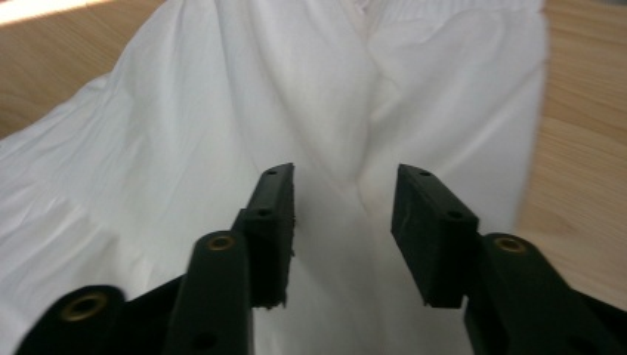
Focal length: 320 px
### How much distance separates the camera from the point at <271, 283>?
(A) 7.6 centimeters (B) 2.9 centimeters (C) 4.7 centimeters
A

### How much distance separates the camera from the point at <190, 323>?
(A) 21.7 centimeters (B) 2.3 centimeters (C) 10.3 centimeters (D) 4.9 centimeters
D

### How much distance separates the camera from the point at <377, 231>?
(A) 25.6 centimeters (B) 13.9 centimeters
B

### How much distance separates the camera from the point at <113, 188>?
(A) 17.7 centimeters (B) 37.4 centimeters (C) 78.9 centimeters (D) 166.6 centimeters
A

### How much distance separates the camera from the point at <46, 170>?
(A) 6.5 centimeters (B) 19.8 centimeters (C) 3.7 centimeters (D) 11.3 centimeters
B

### How much distance separates the camera from the point at <309, 124>?
(A) 17.2 centimeters (B) 39.1 centimeters (C) 11.4 centimeters (D) 25.9 centimeters
A

